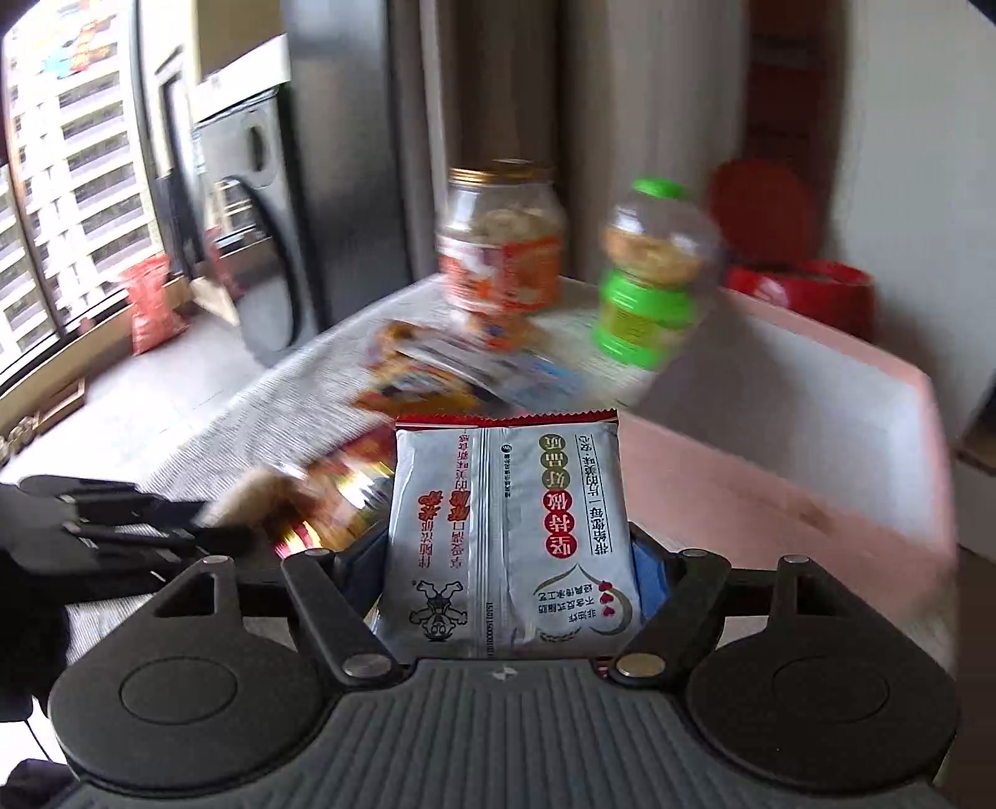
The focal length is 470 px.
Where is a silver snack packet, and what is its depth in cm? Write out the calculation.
Position in the image: (510, 557)
Edges: (390, 540), (628, 533)
Apparent size = sqrt((628 - 390)^2 + (540 - 533)^2) = 238 px
Real size: about 5.8 cm
Distance from the camera = focal length * real size / apparent size = 470 * 5.8 / 238 = 11.5 cm
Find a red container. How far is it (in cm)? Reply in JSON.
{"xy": [831, 293], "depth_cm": 46.0}
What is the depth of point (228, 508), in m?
0.235
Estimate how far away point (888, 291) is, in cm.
61.7
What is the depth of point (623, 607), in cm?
9.8
